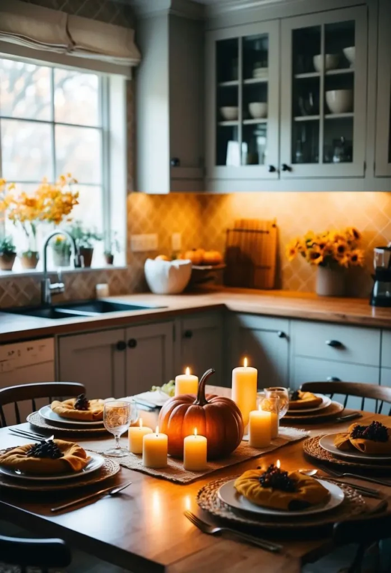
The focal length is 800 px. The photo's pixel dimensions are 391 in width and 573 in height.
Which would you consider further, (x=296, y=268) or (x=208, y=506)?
(x=296, y=268)

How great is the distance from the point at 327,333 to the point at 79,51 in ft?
6.44

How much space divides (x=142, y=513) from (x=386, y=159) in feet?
9.07

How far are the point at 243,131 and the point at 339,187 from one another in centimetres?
72

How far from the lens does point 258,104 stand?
4480 mm

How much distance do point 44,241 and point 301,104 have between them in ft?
5.09

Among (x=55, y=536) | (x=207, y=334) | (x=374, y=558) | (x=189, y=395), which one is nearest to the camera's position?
(x=55, y=536)

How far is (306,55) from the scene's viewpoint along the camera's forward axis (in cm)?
425

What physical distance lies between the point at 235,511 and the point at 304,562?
21 centimetres

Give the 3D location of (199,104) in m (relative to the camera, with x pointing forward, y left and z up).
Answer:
(4.70, -0.02, 1.07)

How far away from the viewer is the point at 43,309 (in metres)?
4.12

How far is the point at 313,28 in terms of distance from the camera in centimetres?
422

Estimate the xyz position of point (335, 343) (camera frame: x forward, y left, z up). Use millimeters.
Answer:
(3861, -674, -274)

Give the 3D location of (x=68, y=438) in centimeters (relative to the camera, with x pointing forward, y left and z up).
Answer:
(221, 35, -42)

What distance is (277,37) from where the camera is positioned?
434 centimetres

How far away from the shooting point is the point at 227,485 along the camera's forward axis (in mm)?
1775

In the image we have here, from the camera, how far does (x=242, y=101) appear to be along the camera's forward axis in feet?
14.9

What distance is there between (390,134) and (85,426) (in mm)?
2425

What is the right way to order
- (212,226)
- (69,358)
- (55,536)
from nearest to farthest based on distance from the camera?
(55,536) → (69,358) → (212,226)

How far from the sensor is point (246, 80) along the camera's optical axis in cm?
451

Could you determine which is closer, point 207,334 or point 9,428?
point 9,428

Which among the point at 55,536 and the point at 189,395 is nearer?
the point at 55,536

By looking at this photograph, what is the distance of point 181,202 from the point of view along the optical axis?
16.6ft
